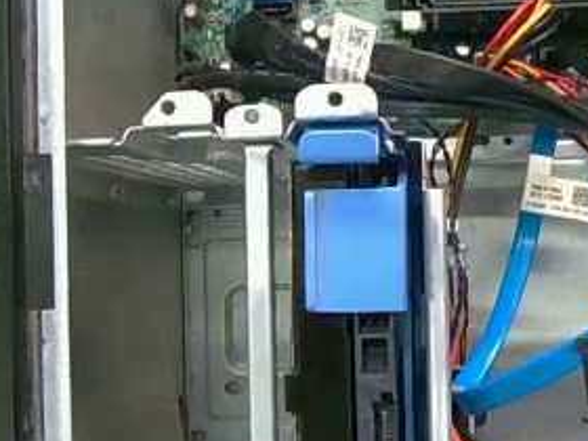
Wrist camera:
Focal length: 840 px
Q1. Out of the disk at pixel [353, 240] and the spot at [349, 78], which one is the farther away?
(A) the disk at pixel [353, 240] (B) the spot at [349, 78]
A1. B

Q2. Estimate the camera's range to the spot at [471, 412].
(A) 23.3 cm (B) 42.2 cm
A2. A

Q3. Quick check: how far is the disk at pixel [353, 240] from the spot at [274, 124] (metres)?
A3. 0.030 m

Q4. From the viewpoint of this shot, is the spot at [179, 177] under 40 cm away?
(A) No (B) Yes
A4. B

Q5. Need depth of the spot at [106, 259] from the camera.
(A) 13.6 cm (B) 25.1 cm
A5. B

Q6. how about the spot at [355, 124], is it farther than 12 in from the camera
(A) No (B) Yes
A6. A

